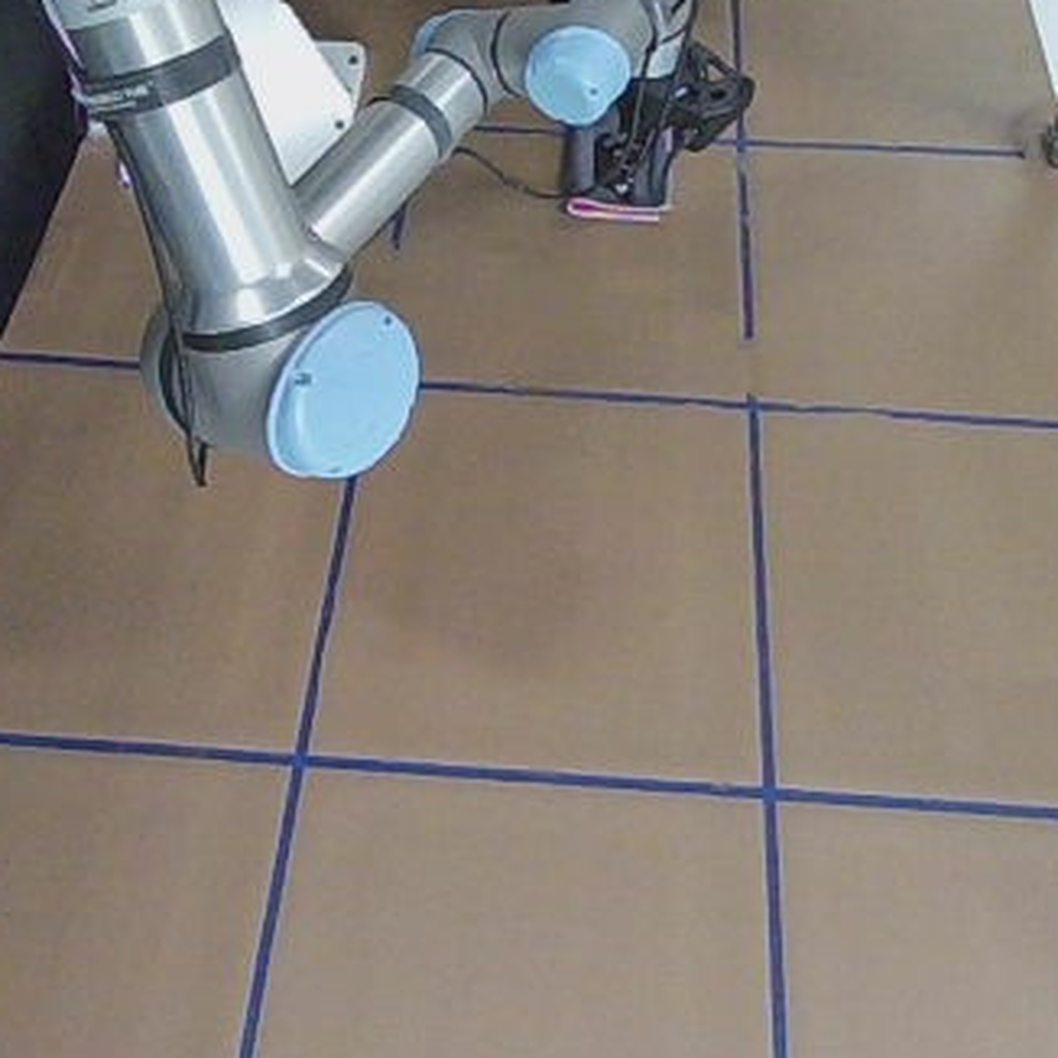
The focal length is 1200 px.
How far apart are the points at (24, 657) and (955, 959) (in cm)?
82.3
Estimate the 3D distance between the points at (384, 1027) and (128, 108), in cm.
68.3
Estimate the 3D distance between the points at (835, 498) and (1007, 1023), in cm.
46.9
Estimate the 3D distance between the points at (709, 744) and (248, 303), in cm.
56.5
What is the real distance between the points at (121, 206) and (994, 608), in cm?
104.1
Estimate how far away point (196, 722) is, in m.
1.042
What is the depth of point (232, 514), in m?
1.160
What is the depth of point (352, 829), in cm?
98.7
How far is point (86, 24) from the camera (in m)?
0.648
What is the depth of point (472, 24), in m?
1.035
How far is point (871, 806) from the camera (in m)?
0.998
